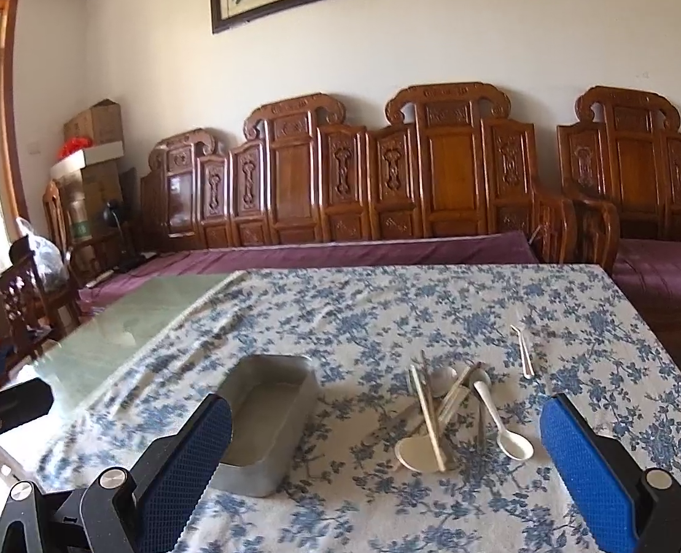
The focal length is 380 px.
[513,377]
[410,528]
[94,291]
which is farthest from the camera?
[94,291]

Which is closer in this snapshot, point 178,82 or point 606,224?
point 606,224

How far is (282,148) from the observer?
1.70 metres

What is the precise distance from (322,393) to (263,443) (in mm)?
120

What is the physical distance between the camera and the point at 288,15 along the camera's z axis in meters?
1.50

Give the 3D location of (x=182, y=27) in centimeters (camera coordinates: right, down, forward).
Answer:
(-93.8, -140.4, 166.8)

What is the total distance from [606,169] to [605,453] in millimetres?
1605

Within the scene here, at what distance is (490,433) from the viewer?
396 mm

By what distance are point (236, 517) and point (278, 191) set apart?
155.3 centimetres

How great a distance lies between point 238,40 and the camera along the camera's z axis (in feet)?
5.31

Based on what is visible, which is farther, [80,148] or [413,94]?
[80,148]

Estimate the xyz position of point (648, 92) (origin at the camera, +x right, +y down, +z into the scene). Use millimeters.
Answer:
(1267, -819, 1065)

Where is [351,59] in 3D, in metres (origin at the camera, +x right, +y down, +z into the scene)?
(0.023, -0.974, 1.503)

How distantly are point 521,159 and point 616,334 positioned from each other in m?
1.04

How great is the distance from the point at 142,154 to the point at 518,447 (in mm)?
2404

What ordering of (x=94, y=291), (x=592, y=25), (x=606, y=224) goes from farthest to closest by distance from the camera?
1. (x=94, y=291)
2. (x=592, y=25)
3. (x=606, y=224)

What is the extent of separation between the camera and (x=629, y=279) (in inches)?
32.87

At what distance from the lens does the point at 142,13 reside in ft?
5.56

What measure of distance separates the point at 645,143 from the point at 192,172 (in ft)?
7.21

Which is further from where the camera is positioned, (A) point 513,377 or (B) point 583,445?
(A) point 513,377

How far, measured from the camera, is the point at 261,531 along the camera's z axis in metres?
0.32

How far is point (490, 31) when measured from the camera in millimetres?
1263

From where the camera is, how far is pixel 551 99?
127.9cm
